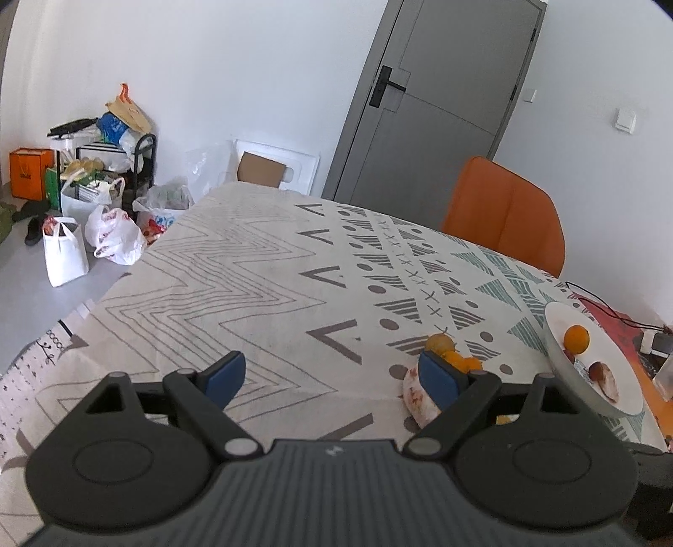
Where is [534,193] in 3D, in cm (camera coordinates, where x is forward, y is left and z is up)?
(79.6, -61.9, 27.1)

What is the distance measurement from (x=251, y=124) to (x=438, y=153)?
1030 millimetres

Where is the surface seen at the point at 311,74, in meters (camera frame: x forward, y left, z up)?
(1.327, 0.113, 1.044)

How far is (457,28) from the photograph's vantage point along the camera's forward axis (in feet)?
3.819

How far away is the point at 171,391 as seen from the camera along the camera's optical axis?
0.079 metres

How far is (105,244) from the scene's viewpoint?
111.3 cm

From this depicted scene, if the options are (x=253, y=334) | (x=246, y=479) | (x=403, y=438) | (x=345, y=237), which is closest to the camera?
(x=246, y=479)

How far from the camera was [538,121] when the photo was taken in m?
1.214

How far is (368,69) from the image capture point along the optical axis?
131.3cm

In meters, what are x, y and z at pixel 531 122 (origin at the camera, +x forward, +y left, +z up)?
(1.267, -1.055, 0.848)

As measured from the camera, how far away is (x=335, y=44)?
48.73 inches

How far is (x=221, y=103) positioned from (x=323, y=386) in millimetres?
1640

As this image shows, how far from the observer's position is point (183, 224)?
309mm

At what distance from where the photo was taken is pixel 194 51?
117.1 centimetres

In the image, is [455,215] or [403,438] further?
[455,215]

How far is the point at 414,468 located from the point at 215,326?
0.616 feet

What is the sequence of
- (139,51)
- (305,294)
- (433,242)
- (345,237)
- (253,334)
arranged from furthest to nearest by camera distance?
(139,51) → (433,242) → (345,237) → (305,294) → (253,334)

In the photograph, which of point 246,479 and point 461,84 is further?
point 461,84

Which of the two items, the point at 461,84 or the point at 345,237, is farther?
the point at 461,84

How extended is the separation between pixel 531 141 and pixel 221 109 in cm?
162.8

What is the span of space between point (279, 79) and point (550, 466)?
1695 millimetres

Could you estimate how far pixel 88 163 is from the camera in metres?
1.231

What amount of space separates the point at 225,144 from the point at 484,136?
56.26 inches
